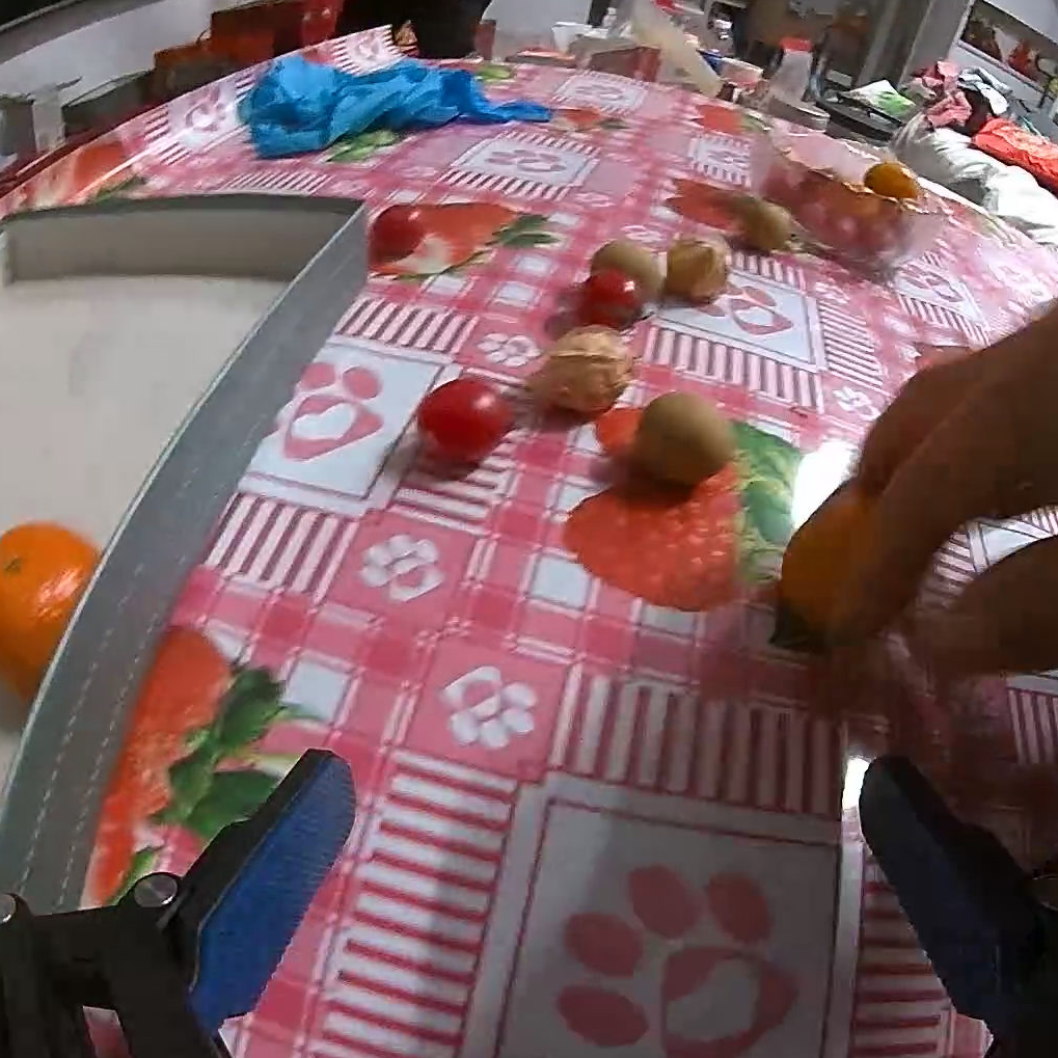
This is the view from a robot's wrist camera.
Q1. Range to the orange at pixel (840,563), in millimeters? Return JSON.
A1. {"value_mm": 147}

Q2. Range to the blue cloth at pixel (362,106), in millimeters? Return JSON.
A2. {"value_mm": 301}

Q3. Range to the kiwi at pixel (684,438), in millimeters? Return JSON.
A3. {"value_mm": 168}

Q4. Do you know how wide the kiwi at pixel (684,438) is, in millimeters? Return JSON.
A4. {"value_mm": 27}

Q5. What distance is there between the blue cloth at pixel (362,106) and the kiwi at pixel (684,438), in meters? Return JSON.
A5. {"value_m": 0.338}

